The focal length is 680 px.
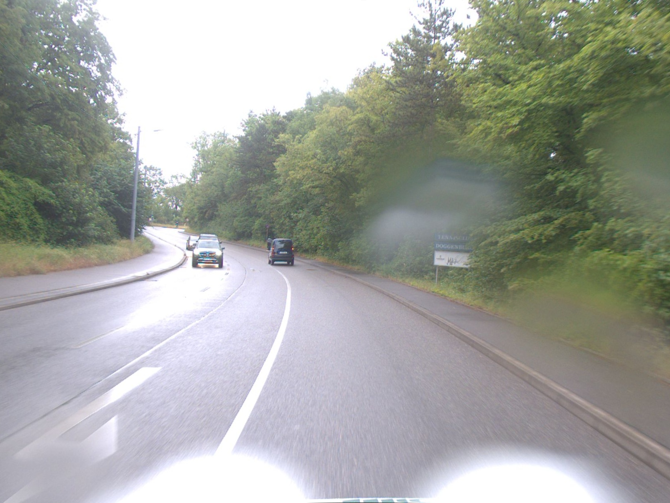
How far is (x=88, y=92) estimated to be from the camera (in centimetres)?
4256

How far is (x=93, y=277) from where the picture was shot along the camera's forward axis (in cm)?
2637

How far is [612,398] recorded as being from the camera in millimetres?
6590

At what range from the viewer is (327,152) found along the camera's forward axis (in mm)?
41805

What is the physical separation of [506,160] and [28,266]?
16467 mm

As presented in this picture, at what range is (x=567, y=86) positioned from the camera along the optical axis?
14547mm

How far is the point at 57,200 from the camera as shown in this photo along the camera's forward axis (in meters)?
32.7

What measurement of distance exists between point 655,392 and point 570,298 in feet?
21.8

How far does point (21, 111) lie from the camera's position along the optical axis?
136 ft

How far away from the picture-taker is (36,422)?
6.07 metres

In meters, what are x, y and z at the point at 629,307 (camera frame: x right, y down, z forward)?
(4.74, 0.87, 10.74)

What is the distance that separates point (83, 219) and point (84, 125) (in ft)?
42.1

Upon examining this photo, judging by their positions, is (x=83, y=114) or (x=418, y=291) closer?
(x=418, y=291)

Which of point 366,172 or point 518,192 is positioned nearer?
point 518,192

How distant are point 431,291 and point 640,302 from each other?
1209 cm

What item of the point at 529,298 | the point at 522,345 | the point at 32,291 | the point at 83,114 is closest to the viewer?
the point at 522,345

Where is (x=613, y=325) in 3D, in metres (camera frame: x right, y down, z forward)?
(4.49, 1.14, 10.75)

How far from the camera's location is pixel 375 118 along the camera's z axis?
121 ft

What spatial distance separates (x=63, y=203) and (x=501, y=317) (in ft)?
82.5

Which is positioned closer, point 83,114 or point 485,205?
point 485,205

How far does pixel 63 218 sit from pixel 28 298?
1774 centimetres

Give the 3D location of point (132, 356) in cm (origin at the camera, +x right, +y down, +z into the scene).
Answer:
(-284, 139, 962)

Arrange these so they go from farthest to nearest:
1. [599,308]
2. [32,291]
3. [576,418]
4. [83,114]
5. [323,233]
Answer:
[323,233], [83,114], [32,291], [599,308], [576,418]
